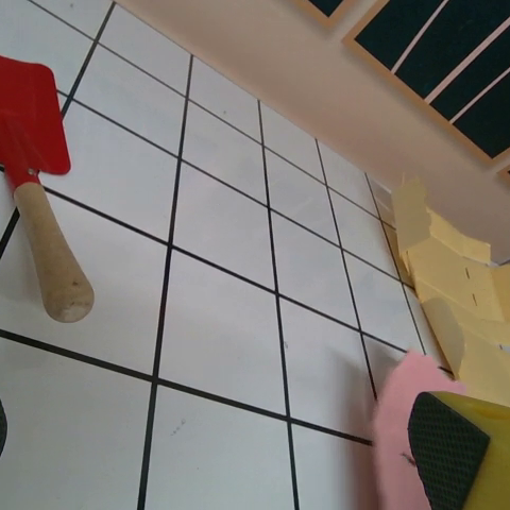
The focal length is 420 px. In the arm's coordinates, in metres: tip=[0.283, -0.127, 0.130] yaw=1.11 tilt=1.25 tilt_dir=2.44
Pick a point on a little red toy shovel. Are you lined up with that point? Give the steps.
Little red toy shovel: at (5, 117)
Going straight down, the gripper lands at: (33, 500)
Offset right in the image ≈ -0.076 m
Offset up in the image ≈ 0.200 m
Image right, in the arm's axes = (cos(yaw), sin(yaw)) = (cos(1.11), sin(1.11)) = (0.445, 0.896)
Image up, in the arm's axes = (-sin(yaw), cos(yaw)) = (-0.896, 0.445)
Move = offset right × image right + offset up × image up = -0.076 × (0.445, 0.896) + 0.200 × (-0.896, 0.445) = (-0.213, 0.021) m
Goal = tip + move = (0.283, -0.127) + (-0.213, 0.021) = (0.070, -0.106) m
Distance to move = √((-0.213)² + 0.021²) = 0.214 m
Lined up (within 0.02 m)? 0.214 ≥ 0.02, so no
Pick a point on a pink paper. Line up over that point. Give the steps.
Pink paper: at (417, 376)
Going straight down, the gripper lands at: (33, 500)
Offset right in the image ≈ 0.284 m
Offset up in the image ≈ 0.120 m
Image right, in the arm's axes = (cos(yaw), sin(yaw)) = (cos(1.11), sin(1.11)) = (0.445, 0.896)
Image up, in the arm's axes = (-sin(yaw), cos(yaw)) = (-0.896, 0.445)
Move = offset right × image right + offset up × image up = 0.284 × (0.445, 0.896) + 0.120 × (-0.896, 0.445) = (0.019, 0.308) m
Goal = tip + move = (0.283, -0.127) + (0.019, 0.308) = (0.302, 0.181) m
Distance to move = √(0.019² + 0.308²) = 0.309 m
Already lined up (within 0.02 m)? 0.309 ≥ 0.02, so no
